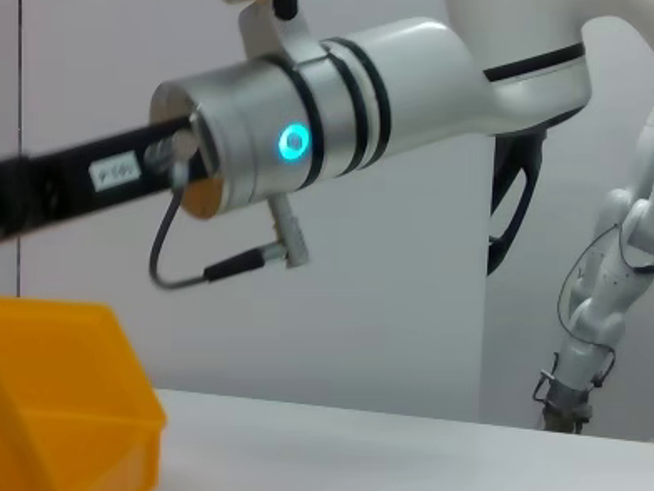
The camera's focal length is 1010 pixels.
The camera sees the point at (216, 30) at a depth of thirty-three inches.
The camera sees the point at (127, 319) at a depth of thirty-four inches.
The camera sees the point at (498, 356) at a depth of one hundred one inches.
